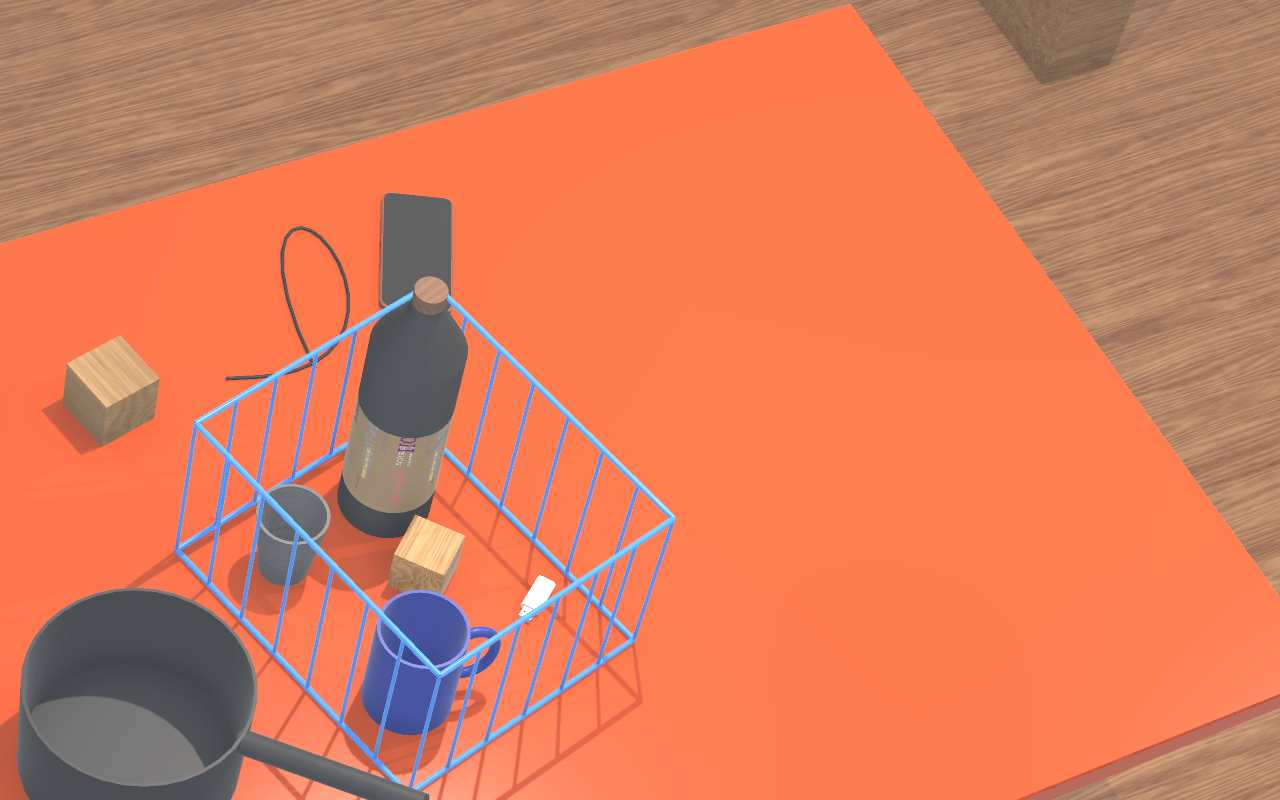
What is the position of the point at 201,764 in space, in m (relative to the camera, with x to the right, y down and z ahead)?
(-0.383, 0.318, 3.196)

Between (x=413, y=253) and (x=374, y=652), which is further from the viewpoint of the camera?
(x=413, y=253)

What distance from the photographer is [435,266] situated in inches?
141.12

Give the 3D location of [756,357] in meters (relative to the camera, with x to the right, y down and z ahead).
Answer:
(0.115, -0.042, 3.601)

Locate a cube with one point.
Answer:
[110,390]

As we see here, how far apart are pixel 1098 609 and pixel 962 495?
0.173 m

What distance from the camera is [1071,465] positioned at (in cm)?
359.3

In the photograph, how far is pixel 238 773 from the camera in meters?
3.161

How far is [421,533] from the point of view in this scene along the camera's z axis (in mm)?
3334

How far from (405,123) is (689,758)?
5.554 ft

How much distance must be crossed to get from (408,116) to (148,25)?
14.34 inches

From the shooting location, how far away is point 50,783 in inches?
121.53

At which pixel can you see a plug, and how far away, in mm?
(536,595), 3366 mm

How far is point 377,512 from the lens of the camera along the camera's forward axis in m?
3.355

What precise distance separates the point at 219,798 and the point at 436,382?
0.407 metres

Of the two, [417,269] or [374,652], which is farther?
[417,269]

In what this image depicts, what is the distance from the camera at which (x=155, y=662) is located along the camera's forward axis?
10.635ft

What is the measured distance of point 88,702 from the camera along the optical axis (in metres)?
3.213

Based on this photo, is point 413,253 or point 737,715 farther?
point 413,253
